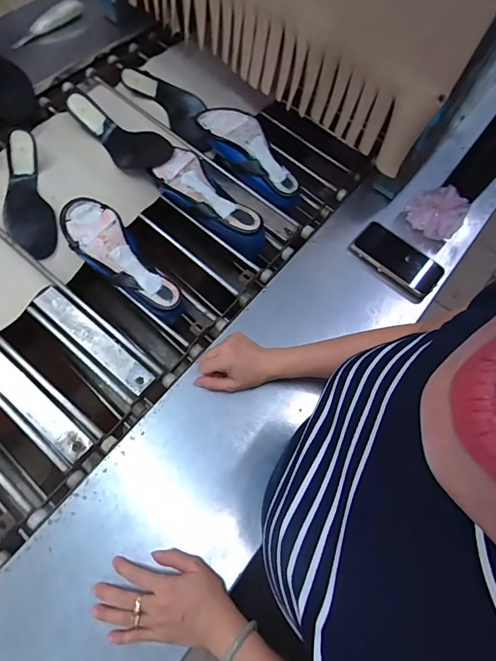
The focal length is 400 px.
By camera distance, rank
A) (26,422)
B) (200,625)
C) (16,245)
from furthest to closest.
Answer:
1. (16,245)
2. (26,422)
3. (200,625)

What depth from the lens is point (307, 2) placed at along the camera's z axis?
0.59 m

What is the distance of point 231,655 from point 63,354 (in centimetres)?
47.8

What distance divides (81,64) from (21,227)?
0.44 meters

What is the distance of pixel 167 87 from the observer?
85.6 cm

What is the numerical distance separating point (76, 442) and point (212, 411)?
207 millimetres

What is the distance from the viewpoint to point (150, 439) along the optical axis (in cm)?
57.3

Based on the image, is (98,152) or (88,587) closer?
(88,587)

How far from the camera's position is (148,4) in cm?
79.2

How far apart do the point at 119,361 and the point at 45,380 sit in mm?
118

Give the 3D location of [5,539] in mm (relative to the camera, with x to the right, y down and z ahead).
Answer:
(-325, 281, 532)

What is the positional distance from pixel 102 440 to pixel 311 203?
590 mm

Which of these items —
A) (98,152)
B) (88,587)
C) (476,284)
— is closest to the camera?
(88,587)

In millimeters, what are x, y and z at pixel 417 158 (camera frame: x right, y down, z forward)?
(304, -309, 713)

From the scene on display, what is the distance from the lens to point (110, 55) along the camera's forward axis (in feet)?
3.00

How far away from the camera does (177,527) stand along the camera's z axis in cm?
54.0

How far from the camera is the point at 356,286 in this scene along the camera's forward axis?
71.9 centimetres

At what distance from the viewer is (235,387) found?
0.59 metres

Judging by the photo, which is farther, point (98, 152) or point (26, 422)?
point (98, 152)

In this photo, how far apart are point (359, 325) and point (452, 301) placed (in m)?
1.24

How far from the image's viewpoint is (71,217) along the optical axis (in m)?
0.66

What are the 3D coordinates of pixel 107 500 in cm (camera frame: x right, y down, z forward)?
(-19.0, 23.0, 53.8)

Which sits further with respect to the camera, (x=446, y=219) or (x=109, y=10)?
(x=109, y=10)
